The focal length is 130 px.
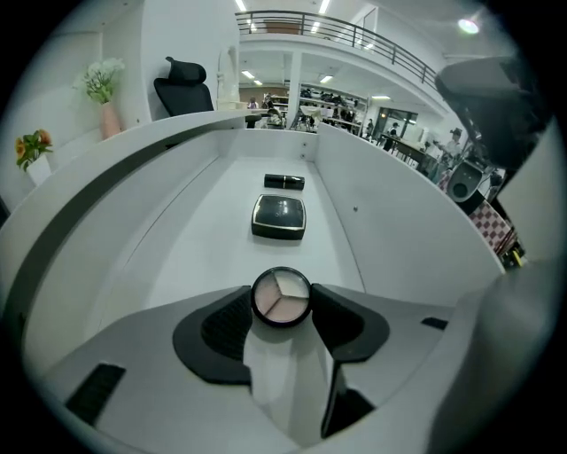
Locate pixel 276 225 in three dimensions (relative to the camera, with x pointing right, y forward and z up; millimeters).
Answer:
(-5, 148, -3)

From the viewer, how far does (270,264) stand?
13.3 centimetres

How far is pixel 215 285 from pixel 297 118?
3959 mm

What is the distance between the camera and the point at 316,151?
1.087 feet

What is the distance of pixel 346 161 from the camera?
17.4 centimetres

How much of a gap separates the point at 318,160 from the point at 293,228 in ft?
0.826

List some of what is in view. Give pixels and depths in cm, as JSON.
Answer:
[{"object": "drawer", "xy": [177, 235], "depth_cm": 14.7}, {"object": "round compact", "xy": [283, 295], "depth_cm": 9.6}]

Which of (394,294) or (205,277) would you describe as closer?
(394,294)

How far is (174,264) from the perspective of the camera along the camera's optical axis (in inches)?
4.70

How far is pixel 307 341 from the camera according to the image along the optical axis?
85 millimetres

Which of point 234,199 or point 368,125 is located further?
point 368,125

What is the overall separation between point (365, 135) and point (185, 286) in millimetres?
5503

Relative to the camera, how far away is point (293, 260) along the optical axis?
0.140 meters

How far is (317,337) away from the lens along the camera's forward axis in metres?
0.088

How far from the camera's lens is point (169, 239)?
0.461 feet

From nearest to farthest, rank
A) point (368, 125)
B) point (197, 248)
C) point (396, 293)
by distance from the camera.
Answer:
point (396, 293) → point (197, 248) → point (368, 125)

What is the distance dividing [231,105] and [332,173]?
5.515ft

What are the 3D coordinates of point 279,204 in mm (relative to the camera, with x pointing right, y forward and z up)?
(-2, 173, 24)
